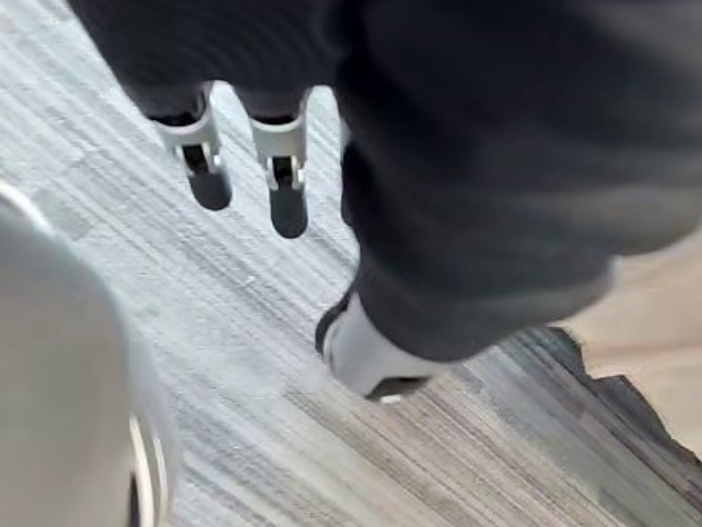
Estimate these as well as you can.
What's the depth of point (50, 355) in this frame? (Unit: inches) 5.6
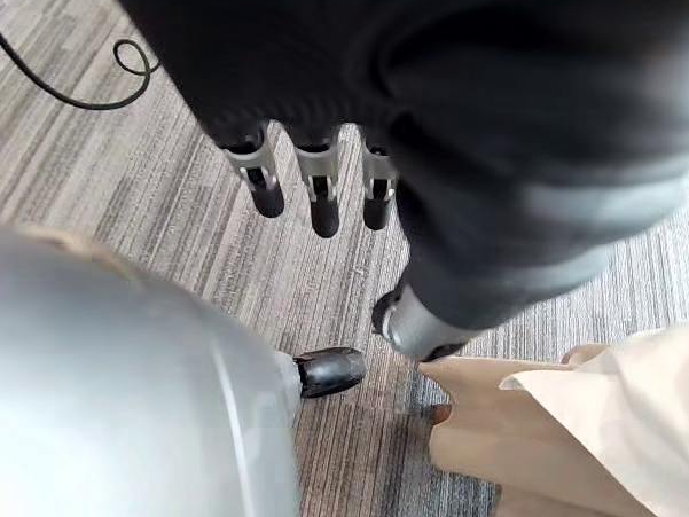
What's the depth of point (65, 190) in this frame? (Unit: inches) 22.1
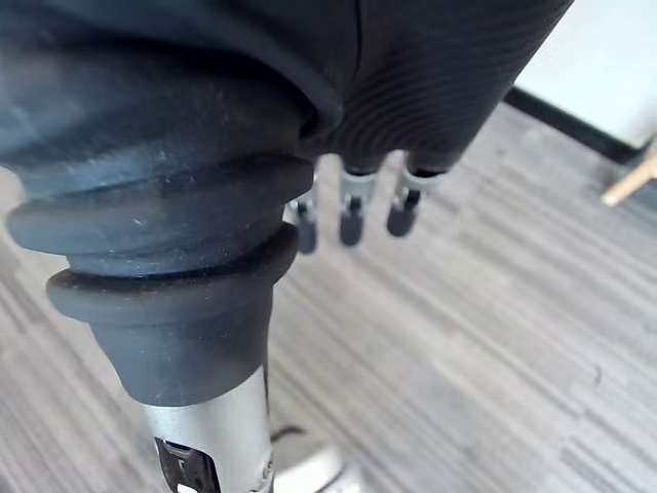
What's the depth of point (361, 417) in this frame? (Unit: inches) 19.3
